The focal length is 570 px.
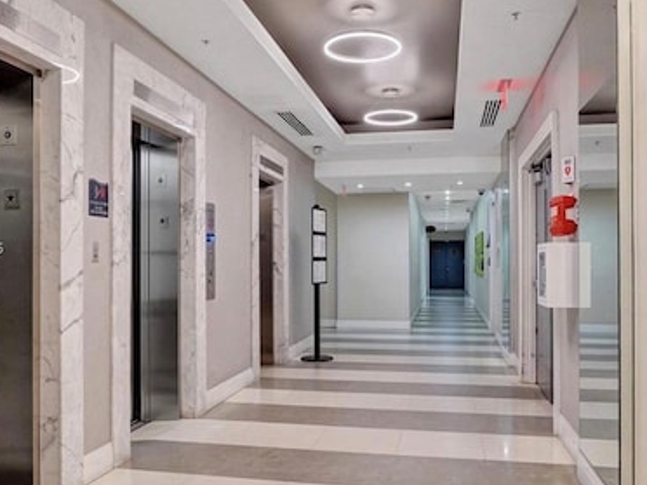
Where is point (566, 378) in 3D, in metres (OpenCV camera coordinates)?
(1.93, 1.08, 4.50)

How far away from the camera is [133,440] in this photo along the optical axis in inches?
190

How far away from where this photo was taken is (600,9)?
3.27m

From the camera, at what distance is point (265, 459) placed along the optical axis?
431 centimetres

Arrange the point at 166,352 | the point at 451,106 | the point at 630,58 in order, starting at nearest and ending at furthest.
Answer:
1. the point at 630,58
2. the point at 166,352
3. the point at 451,106

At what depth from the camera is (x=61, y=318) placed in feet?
11.8

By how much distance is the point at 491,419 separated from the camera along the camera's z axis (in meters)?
5.33

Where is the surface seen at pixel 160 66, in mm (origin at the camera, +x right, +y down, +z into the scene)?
(-1387, -1501, 4964)

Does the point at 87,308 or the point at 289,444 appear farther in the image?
the point at 289,444

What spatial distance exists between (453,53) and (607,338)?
3930mm

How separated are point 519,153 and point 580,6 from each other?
148 inches

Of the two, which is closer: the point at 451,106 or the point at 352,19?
the point at 352,19

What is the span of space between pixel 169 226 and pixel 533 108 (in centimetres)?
406

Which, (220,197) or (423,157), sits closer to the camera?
(220,197)

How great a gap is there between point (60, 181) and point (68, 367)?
1.17 metres

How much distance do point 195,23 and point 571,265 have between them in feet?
10.8

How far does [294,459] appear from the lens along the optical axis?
14.1 feet

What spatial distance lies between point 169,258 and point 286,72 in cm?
214

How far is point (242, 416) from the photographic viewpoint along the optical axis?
5.58m

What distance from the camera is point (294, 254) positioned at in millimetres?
9129

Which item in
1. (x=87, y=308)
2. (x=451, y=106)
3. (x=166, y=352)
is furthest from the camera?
(x=451, y=106)

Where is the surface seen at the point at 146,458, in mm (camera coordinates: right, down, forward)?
(-1340, 1643, 4375)

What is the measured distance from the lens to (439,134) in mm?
8826
